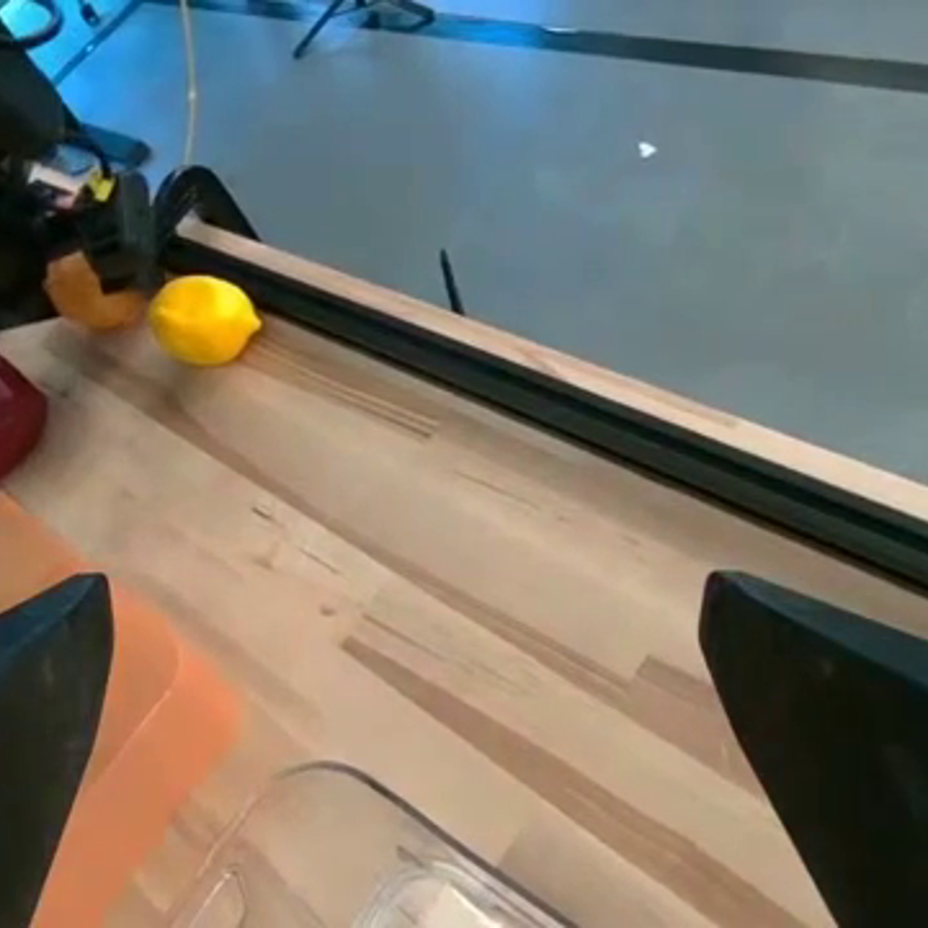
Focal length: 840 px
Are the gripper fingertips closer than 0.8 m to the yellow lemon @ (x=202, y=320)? Yes
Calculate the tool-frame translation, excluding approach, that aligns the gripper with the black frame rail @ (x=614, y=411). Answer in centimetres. Right by 11.2 cm, down by 5.6 cm
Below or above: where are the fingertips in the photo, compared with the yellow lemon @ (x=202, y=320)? Below
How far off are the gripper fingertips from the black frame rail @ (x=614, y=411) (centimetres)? 30.2 cm
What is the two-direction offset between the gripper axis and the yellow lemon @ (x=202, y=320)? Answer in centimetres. Left by 9.6 cm, down by 3.7 cm
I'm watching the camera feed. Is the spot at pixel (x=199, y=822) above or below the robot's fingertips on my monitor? Below
